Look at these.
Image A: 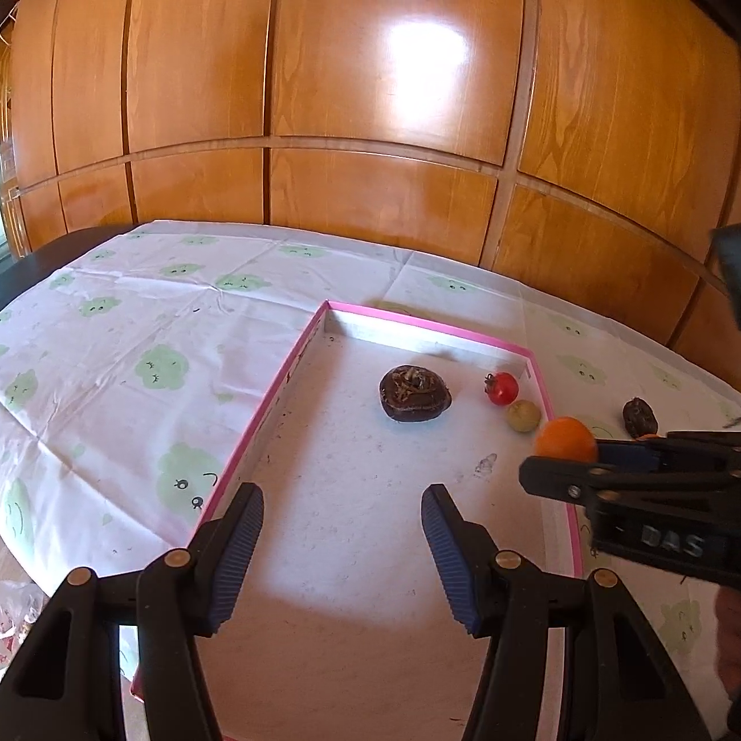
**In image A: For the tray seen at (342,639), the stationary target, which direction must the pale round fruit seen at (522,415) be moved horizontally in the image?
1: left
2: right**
1

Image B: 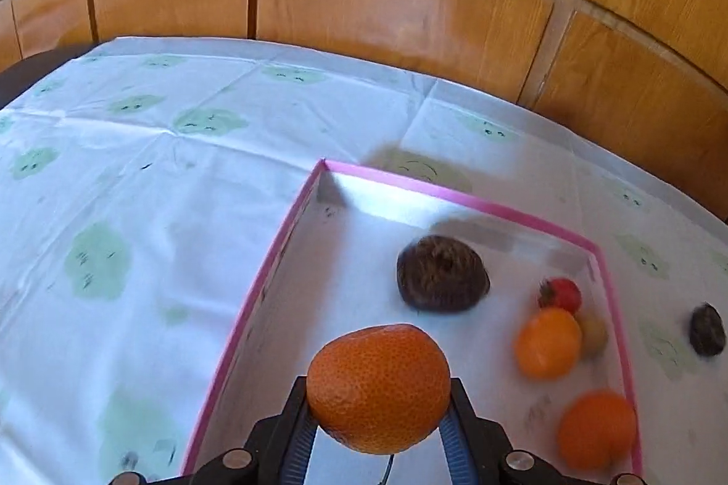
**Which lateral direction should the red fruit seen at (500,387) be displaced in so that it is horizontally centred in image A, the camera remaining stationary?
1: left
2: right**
1

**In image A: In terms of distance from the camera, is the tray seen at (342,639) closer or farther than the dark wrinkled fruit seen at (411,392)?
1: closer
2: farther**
1

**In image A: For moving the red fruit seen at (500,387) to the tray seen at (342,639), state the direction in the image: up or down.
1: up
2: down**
2

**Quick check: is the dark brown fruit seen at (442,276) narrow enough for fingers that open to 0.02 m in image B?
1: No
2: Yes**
1

